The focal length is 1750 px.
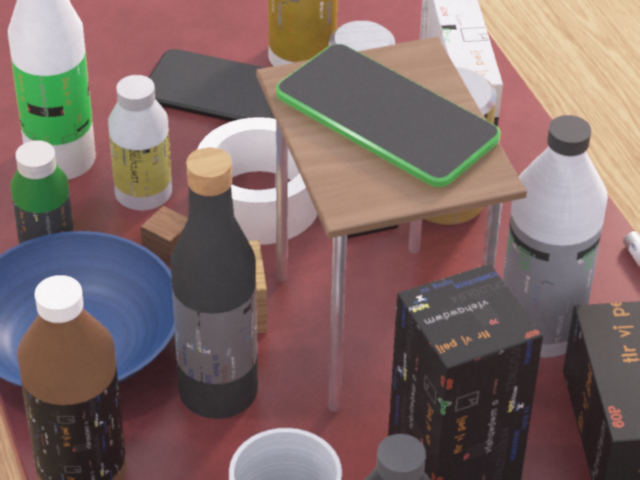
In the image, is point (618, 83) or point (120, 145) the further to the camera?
point (618, 83)

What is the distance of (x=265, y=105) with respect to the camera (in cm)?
155.5

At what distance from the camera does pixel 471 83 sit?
1402 millimetres

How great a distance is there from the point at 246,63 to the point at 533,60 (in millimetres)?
1070

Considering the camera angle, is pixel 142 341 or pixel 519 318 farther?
pixel 142 341

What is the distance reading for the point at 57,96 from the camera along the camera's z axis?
4.690 feet

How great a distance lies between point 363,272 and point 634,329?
0.800 feet

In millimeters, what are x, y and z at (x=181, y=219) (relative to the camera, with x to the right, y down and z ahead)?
(-112, -17, 1418)

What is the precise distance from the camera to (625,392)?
4.053 ft

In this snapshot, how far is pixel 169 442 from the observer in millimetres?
1293

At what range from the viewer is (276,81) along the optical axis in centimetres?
127.0

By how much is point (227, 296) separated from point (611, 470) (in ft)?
0.967

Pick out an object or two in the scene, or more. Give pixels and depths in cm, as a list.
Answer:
- bottle (556, 232): 126.3 cm

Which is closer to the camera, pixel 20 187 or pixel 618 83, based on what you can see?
pixel 20 187

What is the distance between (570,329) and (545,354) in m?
0.050

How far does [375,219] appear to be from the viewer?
1.169m

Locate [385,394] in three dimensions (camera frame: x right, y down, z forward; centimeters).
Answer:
(5.0, 11.7, 132.9)

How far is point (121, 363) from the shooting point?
1.341m
